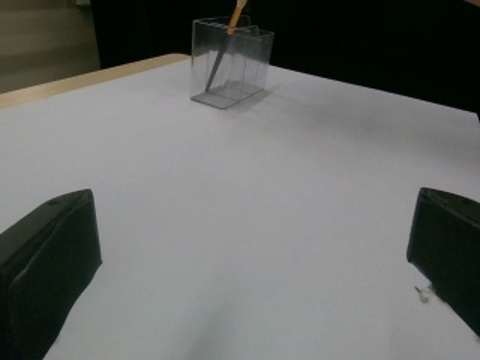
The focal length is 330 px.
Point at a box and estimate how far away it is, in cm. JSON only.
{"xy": [233, 63], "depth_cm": 40.5}
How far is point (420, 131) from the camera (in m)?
0.44
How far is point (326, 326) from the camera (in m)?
0.18
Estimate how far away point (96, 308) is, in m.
0.18
